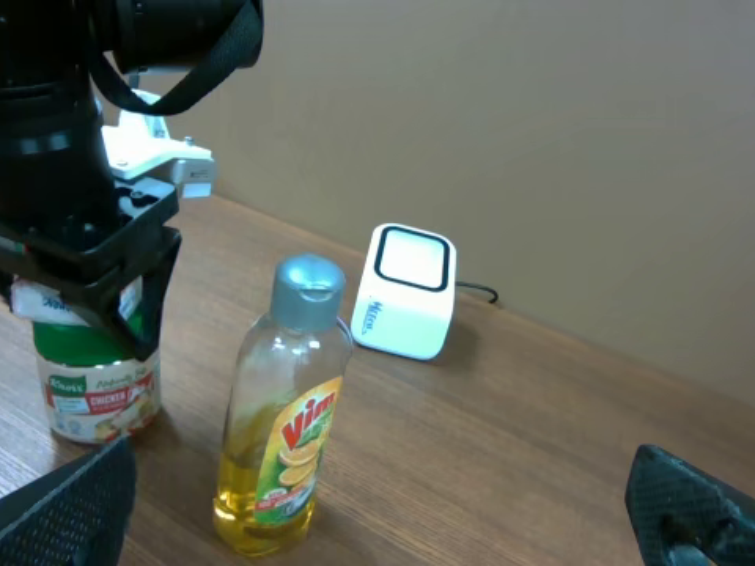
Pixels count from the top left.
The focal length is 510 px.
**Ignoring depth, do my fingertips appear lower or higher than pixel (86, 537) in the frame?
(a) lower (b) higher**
(b) higher

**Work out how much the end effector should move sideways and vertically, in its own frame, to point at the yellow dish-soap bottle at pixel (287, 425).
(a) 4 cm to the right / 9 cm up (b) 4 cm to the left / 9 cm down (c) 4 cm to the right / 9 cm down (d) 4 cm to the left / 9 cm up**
(b) 4 cm to the left / 9 cm down

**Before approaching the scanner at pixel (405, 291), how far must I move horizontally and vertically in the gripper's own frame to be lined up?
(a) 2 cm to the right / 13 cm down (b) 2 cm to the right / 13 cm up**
(a) 2 cm to the right / 13 cm down

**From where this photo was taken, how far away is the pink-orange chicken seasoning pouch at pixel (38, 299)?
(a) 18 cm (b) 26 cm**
(b) 26 cm

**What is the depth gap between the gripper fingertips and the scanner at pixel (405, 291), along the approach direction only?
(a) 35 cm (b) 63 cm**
(a) 35 cm

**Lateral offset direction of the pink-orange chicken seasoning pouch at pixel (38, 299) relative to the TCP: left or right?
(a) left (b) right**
(a) left

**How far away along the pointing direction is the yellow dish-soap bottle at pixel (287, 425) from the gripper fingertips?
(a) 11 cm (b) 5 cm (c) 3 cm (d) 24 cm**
(a) 11 cm

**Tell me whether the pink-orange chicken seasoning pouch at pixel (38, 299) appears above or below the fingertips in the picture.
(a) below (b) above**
(b) above

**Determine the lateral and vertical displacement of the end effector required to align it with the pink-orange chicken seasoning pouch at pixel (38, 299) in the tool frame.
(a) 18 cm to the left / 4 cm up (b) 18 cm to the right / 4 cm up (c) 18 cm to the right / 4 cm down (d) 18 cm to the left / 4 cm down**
(d) 18 cm to the left / 4 cm down

